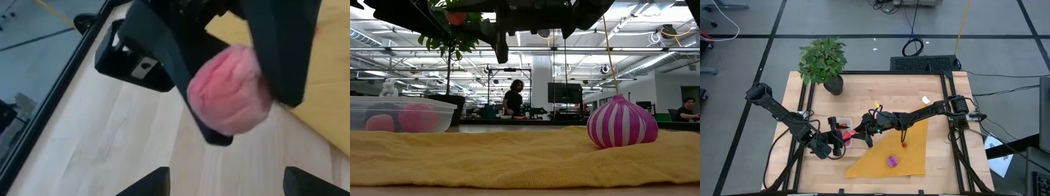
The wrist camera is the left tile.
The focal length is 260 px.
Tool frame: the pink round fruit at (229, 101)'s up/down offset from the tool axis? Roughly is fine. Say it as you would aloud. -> Up four centimetres.
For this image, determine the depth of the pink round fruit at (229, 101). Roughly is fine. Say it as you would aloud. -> Eight centimetres.
